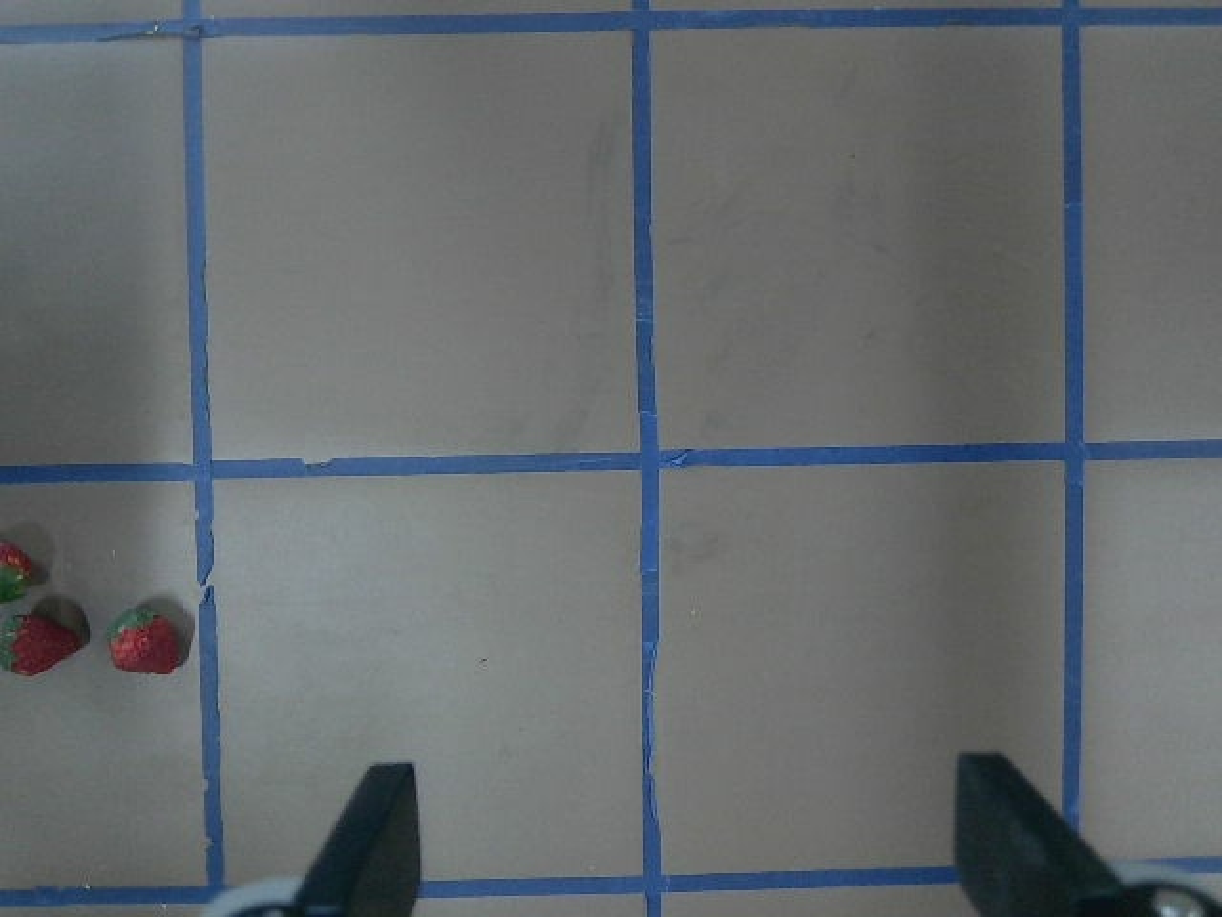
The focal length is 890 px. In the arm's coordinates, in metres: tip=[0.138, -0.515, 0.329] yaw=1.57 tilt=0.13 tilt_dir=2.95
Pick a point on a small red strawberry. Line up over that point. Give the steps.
Small red strawberry: at (142, 639)
Where the gripper would land: (628, 581)
Gap right in the picture ≈ -0.256 m
Gap up in the picture ≈ -0.021 m
Picture right, in the arm's axes = (cos(yaw), sin(yaw)) = (cos(1.57), sin(1.57)) = (0.001, 1.000)
Picture up, in the arm's axes = (-sin(yaw), cos(yaw)) = (-1.000, 0.001)
Move = gap right × picture right + gap up × picture up = -0.256 × (0.001, 1.000) + (-0.021) × (-1.000, 0.001) = (0.021, -0.256) m
New position = tip + move = (0.138, -0.515) + (0.021, -0.256) = (0.159, -0.771) m
Length of the move = √(0.021² + (-0.256)²) = 0.257 m
Lined up already (within 0.02 m)? 0.257 ≥ 0.02, so no
